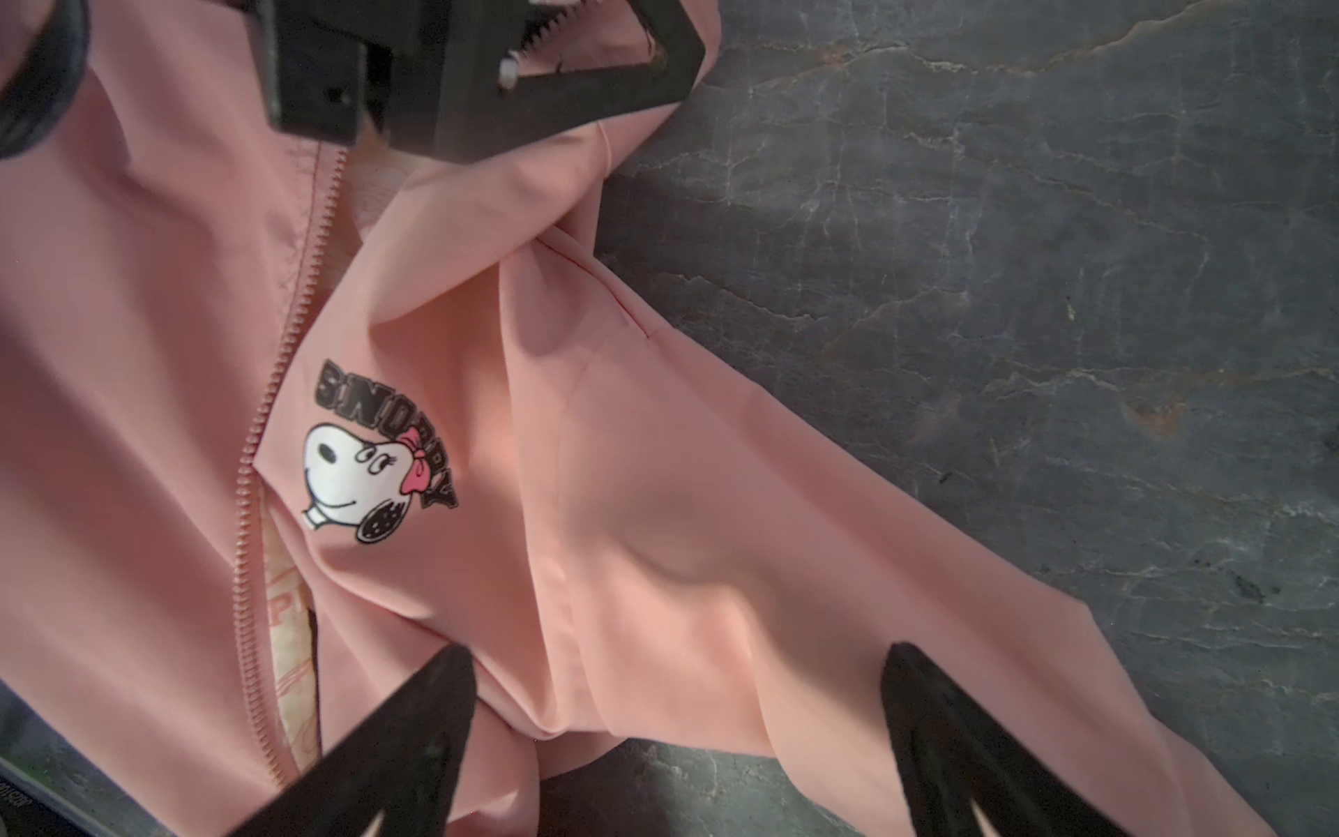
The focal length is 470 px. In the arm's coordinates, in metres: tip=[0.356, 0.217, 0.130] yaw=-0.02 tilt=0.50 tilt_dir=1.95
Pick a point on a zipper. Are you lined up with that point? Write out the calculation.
Zipper: pixel (258, 678)
Spot straight below the gripper: (726, 520)
Error right in the image: about -0.177 m
Error up in the image: about -0.052 m
Image right, in the arm's axes = (cos(yaw), sin(yaw)) = (cos(-0.02), sin(-0.02)) = (1.000, -0.020)
Image up, in the arm's axes = (-sin(yaw), cos(yaw)) = (0.020, 1.000)
Move = error right * image right + error up * image up = -0.177 * (1.000, -0.020) + (-0.052) * (0.020, 1.000) = (-0.178, -0.048) m
Target = tip + move = (0.356, 0.217) + (-0.178, -0.048) = (0.178, 0.169) m
Length of the move = sqrt((-0.178)^2 + (-0.048)^2) = 0.184 m
Lined up (within 0.02 m)? 0.184 >= 0.02, so no
